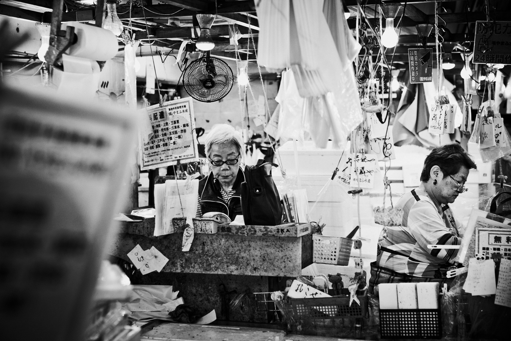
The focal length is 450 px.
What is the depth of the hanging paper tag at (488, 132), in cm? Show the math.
Opposite edges: (486, 117), (487, 147)
Real size ≈ 33.5 cm
Size in the image = sqrt((487 - 486)^2 + (147 - 117)^2) = 30 px
Depth = focal length * real size / size in the image = 450 * 33.5 / 30 = 502.5 cm
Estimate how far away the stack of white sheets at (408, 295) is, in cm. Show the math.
Opposite edges: (407, 282), (407, 309)
Real size ≈ 19.4 cm
Size in the image = 309 - 282 = 27 px
Depth = focal length * real size / size in the image = 450 * 19.4 / 27 = 323.3 cm
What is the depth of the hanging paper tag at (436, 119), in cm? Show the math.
Opposite edges: (439, 105), (437, 134)
Real size ≈ 32.1 cm
Size in the image = sqrt((439 - 437)^2 + (134 - 105)^2) = 29 px
Depth = focal length * real size / size in the image = 450 * 32.1 / 29 = 498.1 cm
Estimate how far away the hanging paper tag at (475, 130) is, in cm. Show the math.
Opposite edges: (479, 113), (473, 142)
Real size ≈ 33.6 cm
Size in the image = sqrt((479 - 473)^2 + (142 - 113)^2) = 30 px
Depth = focal length * real size / size in the image = 450 * 33.6 / 30 = 504.0 cm
